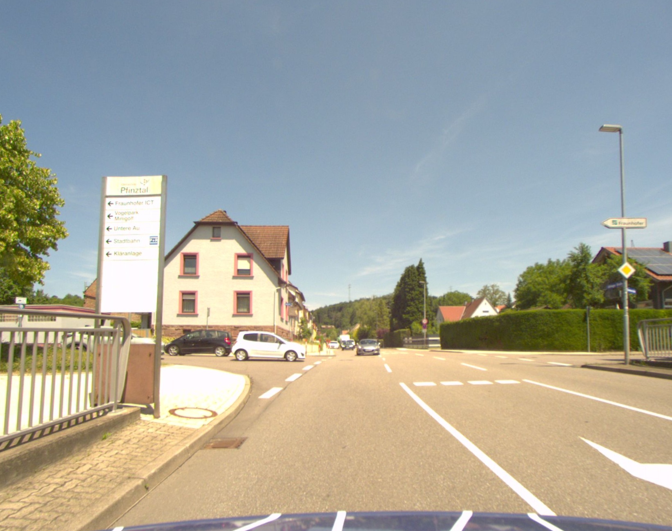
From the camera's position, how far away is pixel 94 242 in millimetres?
5801

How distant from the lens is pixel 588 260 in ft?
92.6

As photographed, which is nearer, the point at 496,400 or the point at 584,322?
the point at 496,400

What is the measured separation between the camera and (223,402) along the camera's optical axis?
7436mm

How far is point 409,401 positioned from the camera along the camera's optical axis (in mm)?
8173

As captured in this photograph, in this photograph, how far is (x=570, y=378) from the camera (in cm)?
1127

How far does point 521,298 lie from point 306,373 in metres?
68.9

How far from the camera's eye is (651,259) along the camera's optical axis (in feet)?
102

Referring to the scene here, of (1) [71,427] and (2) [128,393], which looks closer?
(1) [71,427]

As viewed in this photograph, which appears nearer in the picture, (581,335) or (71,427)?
(71,427)

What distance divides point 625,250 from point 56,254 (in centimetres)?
3972

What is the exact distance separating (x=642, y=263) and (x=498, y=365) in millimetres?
18860

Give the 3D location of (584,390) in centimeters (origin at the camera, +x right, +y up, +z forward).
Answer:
(630, -315, 895)

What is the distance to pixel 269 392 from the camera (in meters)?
9.55

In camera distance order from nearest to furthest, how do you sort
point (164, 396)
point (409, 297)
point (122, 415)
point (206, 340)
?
point (122, 415), point (164, 396), point (206, 340), point (409, 297)

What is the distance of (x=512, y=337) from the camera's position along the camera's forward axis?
86.7 ft

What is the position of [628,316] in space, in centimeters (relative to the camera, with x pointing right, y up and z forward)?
(2021, -356, 2516)

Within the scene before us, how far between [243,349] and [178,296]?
12130 millimetres

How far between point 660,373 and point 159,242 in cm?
1373

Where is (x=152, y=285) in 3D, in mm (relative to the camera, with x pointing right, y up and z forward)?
(-2749, -329, 5650)

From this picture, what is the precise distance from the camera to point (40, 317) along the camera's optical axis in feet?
88.5

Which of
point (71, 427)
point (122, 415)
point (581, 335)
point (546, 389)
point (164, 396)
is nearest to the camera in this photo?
point (71, 427)

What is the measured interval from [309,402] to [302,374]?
16.9ft
